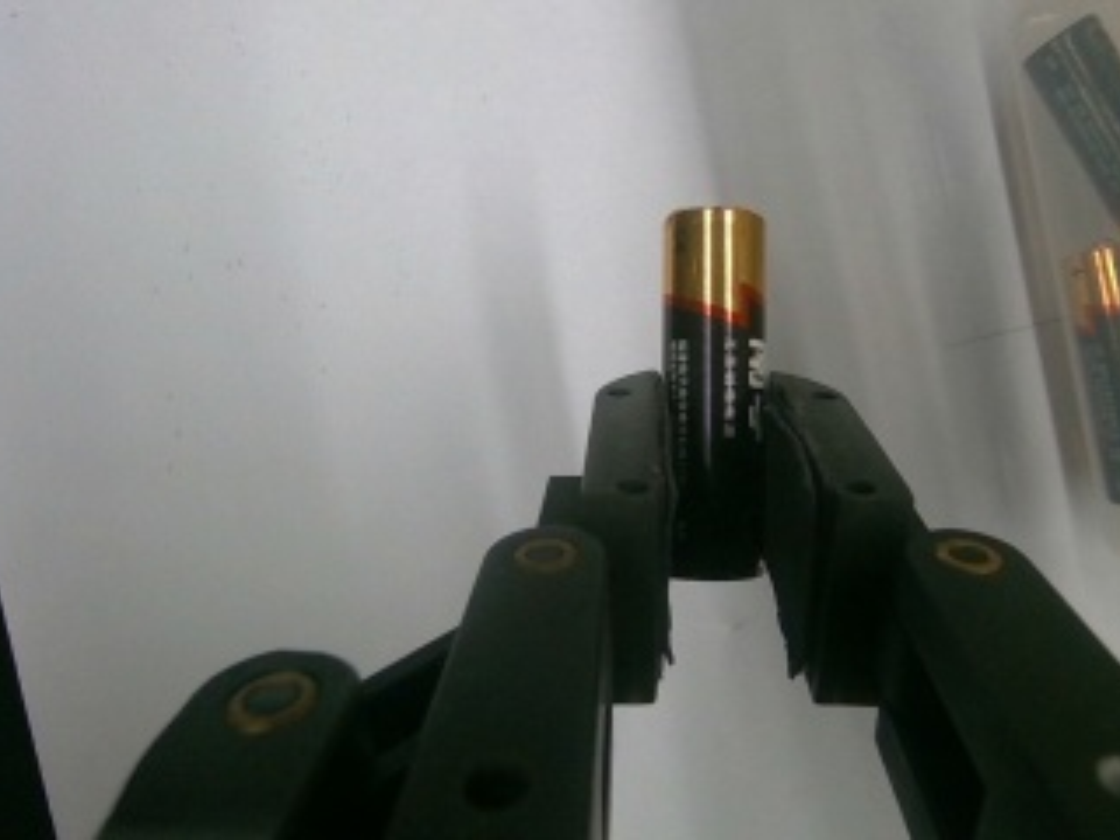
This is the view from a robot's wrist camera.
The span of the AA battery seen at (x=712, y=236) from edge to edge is 0.4 inches.
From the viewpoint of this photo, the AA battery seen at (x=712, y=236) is 3.4 inches away.
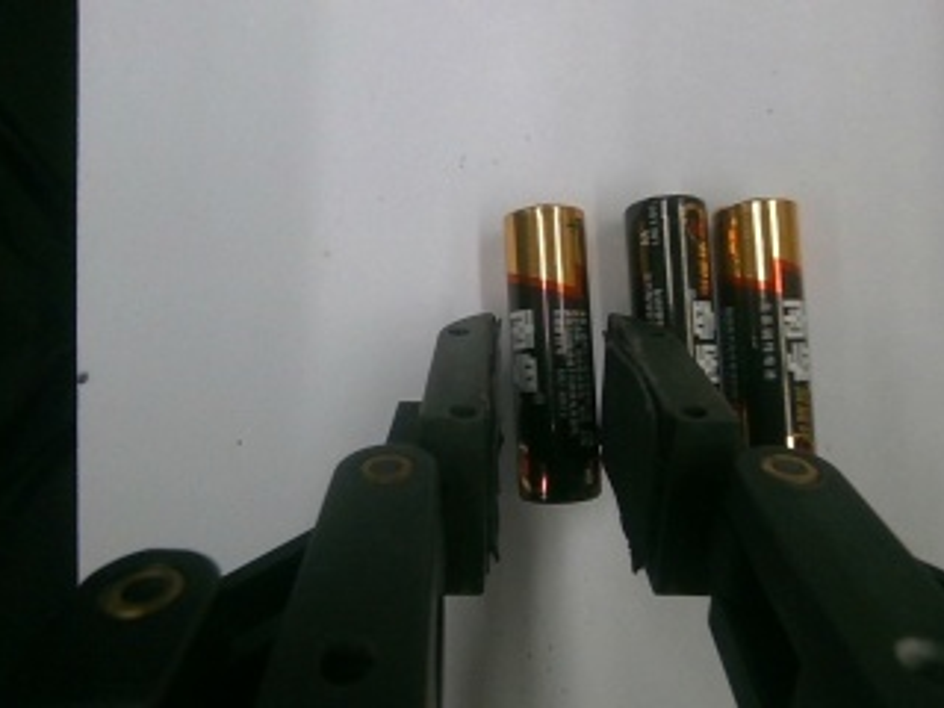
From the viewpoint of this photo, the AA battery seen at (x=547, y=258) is 3.7 inches away.
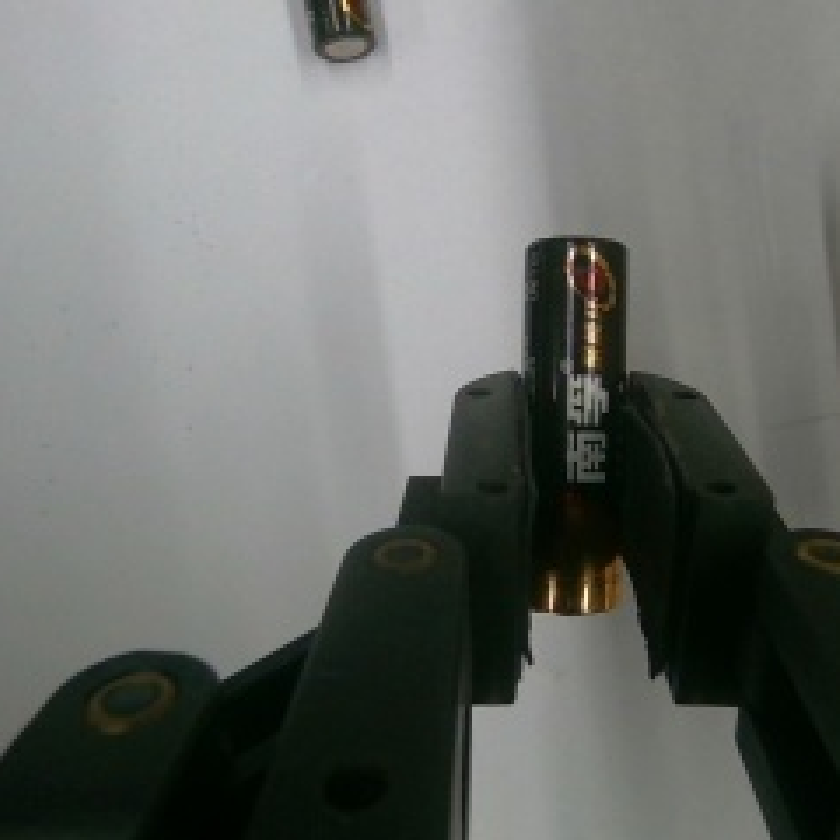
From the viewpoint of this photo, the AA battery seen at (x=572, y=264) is 3.5 inches away.
